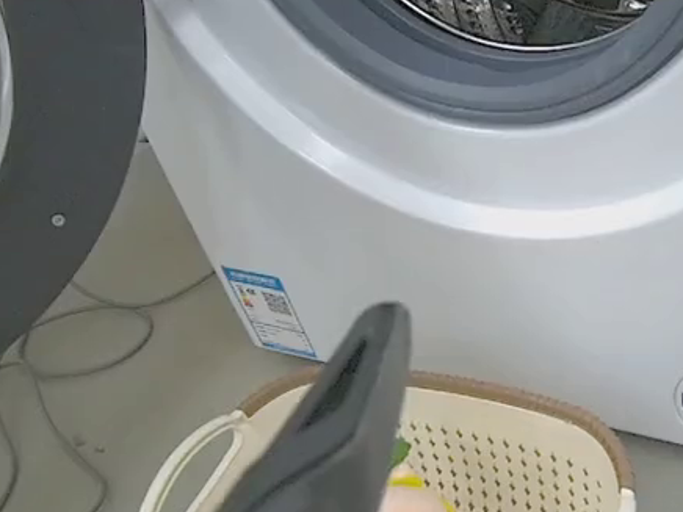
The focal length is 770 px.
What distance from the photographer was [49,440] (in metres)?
0.867

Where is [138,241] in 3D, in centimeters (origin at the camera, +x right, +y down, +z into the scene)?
(-25.9, -1.8, 113.1)

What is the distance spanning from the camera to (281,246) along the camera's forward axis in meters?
0.692

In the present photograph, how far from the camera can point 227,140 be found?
0.638m

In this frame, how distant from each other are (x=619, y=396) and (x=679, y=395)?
0.051 metres

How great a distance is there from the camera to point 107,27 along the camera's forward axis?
1.740 feet

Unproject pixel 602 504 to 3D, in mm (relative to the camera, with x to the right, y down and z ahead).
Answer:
(178, 175, 509)

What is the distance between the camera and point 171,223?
1.147 meters

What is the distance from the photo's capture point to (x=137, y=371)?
0.912 meters

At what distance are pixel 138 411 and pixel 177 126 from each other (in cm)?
33.8

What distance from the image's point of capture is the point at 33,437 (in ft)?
2.884

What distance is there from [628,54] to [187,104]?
0.349m

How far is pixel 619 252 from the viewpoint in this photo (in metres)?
0.492

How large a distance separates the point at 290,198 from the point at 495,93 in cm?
20.8

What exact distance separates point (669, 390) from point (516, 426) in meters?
0.127

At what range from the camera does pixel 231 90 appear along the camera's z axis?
0.604 metres

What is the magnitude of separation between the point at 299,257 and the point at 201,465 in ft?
0.688

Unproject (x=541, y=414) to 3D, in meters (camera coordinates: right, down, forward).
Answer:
(0.136, 0.110, 0.519)
